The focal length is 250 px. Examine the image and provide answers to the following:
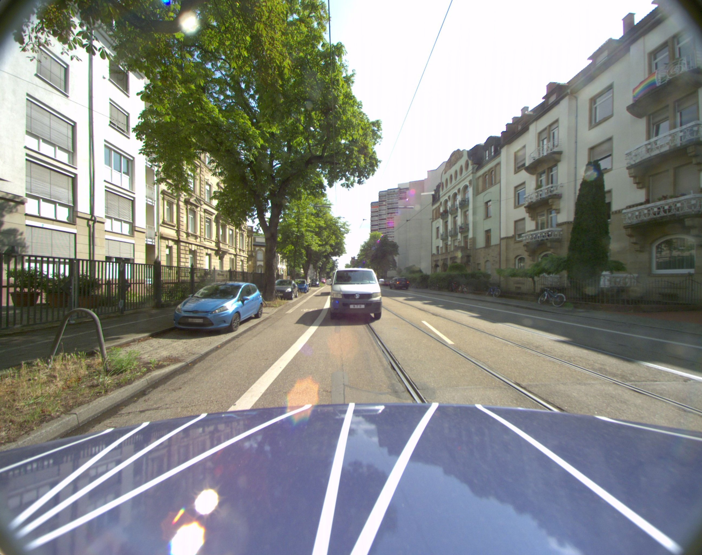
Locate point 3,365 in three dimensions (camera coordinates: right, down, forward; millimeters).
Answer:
(-6261, 1524, 4425)

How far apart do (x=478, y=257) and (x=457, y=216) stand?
27.2ft

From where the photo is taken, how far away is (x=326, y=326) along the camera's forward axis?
844 cm

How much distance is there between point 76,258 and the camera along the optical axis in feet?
43.1

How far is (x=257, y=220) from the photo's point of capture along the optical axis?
1281 cm

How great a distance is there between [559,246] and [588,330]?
594 inches

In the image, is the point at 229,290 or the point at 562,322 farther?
the point at 562,322

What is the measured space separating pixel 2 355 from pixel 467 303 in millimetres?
18618

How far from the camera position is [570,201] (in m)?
18.9

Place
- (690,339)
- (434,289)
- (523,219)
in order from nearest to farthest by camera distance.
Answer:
(690,339) → (523,219) → (434,289)

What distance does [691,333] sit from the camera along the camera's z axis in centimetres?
760

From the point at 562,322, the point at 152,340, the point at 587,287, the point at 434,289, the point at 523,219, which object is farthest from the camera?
the point at 434,289

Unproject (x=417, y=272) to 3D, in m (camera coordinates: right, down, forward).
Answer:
(11.45, -1.32, 43.42)

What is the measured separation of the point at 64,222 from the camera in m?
12.7

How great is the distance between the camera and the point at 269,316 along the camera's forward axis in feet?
36.2

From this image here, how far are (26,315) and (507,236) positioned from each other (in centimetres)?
3208

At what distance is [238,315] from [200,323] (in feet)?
3.65

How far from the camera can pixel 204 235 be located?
25838 millimetres

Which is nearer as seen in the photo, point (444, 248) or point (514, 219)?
point (514, 219)

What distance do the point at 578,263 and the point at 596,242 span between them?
1210mm

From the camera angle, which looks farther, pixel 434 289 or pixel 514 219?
pixel 434 289

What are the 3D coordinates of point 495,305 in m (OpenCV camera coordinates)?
(9.03, 1.57, 15.54)

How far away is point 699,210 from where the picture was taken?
1188 cm
